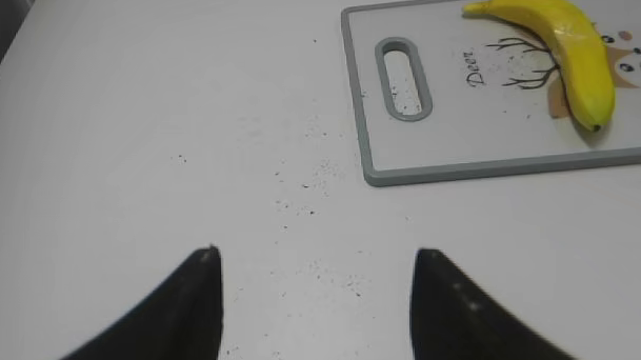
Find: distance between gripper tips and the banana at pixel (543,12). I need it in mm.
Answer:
436 mm, roughly.
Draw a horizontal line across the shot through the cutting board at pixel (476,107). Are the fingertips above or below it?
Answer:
In the shot, the fingertips are below the cutting board at pixel (476,107).
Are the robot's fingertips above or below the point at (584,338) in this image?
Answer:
In the image, the robot's fingertips are above the point at (584,338).
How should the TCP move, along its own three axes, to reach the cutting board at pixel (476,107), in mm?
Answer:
Go 139 mm right, 48 mm down and 325 mm forward.
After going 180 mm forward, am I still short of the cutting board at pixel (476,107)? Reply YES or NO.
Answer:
YES
